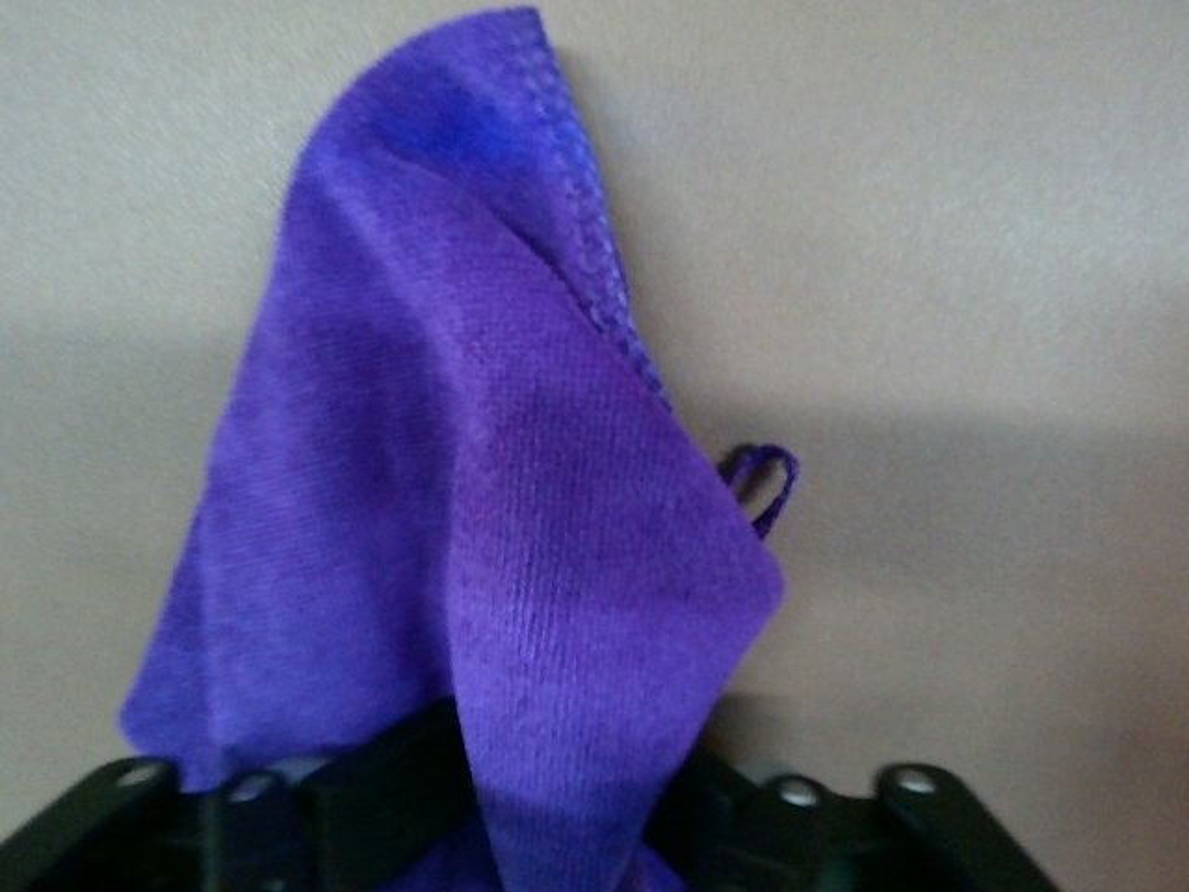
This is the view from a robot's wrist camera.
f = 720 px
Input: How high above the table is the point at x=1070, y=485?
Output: About 0.0 cm
